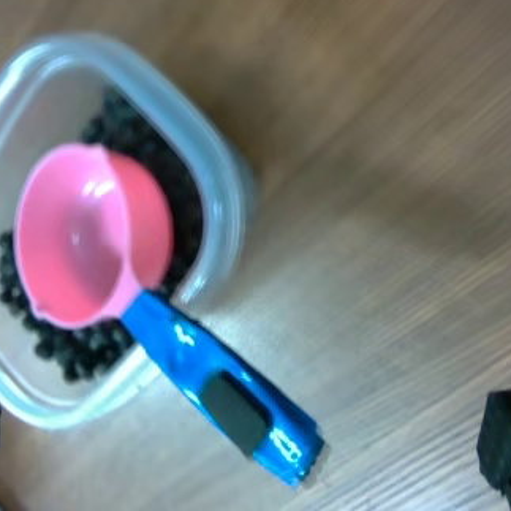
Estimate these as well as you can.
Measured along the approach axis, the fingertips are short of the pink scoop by 13.5 cm.
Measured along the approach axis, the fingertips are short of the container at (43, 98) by 13.5 cm.
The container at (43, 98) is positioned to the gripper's left.
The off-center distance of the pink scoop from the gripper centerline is 7.0 cm left.
